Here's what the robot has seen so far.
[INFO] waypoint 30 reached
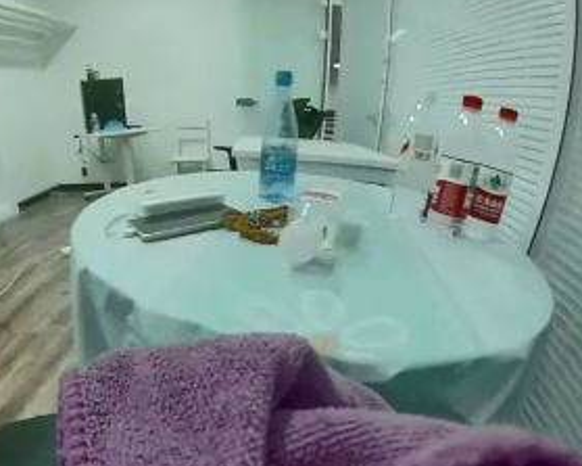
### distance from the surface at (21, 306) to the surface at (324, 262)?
1.81 m

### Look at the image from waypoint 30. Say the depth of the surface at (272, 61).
3.37 m

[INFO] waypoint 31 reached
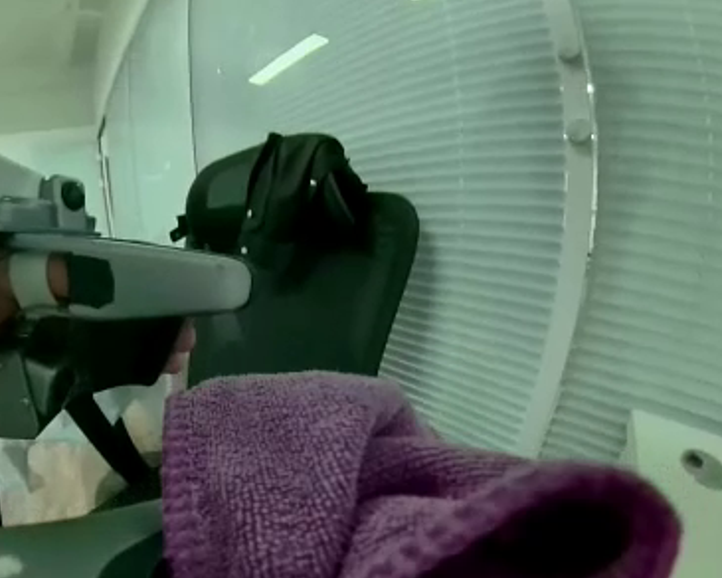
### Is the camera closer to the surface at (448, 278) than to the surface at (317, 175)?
no

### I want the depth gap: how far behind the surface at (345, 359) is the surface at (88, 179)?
2.21 m

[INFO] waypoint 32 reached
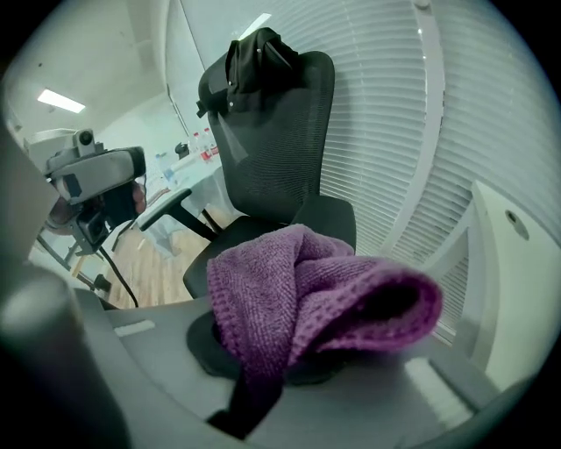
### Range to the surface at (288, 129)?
0.34 m

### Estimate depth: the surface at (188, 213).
0.52 m

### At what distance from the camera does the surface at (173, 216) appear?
0.46 m

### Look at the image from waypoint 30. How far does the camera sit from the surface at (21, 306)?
1.31 m

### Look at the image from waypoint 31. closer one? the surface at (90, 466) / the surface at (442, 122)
the surface at (442, 122)

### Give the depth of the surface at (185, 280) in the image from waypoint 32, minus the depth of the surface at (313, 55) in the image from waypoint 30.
-2.91 m

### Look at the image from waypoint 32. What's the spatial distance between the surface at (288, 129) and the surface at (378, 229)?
0.47 m

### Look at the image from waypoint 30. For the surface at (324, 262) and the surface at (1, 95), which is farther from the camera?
the surface at (1, 95)

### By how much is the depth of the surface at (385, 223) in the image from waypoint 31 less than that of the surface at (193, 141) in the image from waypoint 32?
0.25 m

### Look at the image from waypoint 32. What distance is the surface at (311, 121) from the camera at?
0.29 m

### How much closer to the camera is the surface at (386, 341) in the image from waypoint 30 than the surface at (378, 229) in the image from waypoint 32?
0.19 m

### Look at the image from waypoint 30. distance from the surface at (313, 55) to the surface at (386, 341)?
3.72 m

